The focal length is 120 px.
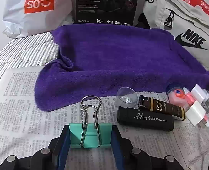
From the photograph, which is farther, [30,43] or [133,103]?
[30,43]

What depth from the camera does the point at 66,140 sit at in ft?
0.279

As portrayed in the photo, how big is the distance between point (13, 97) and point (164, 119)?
21.2cm

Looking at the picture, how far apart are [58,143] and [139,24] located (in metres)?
0.503

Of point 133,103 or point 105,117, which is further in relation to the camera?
point 133,103

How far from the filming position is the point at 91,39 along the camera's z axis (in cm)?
27.9

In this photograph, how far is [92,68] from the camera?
7.74 inches

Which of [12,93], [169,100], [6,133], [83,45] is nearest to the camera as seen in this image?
[6,133]

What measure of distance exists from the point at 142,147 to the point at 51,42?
0.990 ft

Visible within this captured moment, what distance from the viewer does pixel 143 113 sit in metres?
0.137

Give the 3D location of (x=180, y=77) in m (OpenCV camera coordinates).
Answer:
(0.127, -0.015, 0.170)

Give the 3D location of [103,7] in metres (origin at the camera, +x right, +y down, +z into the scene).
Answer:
(0.005, -0.266, 0.342)

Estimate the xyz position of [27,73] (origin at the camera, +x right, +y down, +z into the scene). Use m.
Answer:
(-0.132, -0.024, 0.173)

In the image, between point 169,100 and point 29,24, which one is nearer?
point 169,100

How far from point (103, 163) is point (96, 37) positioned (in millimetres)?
275

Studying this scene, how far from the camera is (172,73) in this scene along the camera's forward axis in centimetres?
16.3

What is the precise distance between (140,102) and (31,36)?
0.366 m

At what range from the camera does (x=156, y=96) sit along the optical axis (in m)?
0.176

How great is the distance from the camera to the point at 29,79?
165mm

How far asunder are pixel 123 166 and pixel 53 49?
0.843 feet

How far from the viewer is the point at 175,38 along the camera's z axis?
1.105 ft

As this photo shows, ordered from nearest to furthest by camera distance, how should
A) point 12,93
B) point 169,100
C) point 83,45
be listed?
point 12,93
point 169,100
point 83,45

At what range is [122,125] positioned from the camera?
13.4cm
